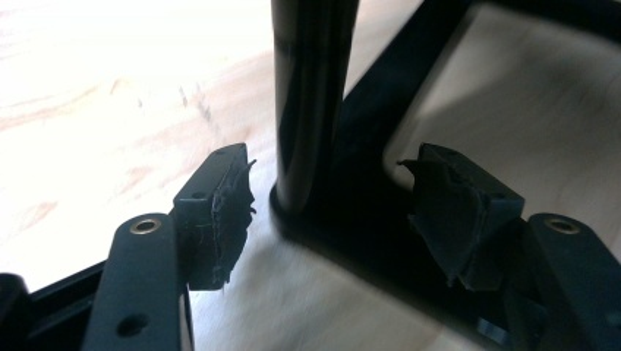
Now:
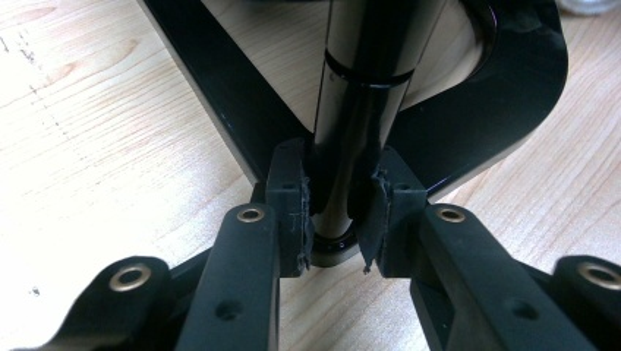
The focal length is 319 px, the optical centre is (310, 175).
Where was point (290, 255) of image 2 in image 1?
on the gripper
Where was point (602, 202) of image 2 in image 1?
out of view
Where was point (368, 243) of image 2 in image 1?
on the gripper
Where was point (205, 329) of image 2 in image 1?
on the gripper
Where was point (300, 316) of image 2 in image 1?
out of view
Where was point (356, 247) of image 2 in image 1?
on the gripper
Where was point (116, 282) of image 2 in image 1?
on the gripper
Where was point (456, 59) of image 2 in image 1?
out of view
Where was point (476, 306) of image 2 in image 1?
on the gripper
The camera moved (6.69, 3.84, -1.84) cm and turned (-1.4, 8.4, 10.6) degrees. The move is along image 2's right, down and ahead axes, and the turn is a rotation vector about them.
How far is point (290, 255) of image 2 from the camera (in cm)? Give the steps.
In image 1: it moves with the camera, so can't triangulate
Estimated depth: about 8.3 cm
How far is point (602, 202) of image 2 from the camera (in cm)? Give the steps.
In image 1: out of view, so can't triangulate
Estimated depth: about 13.5 cm
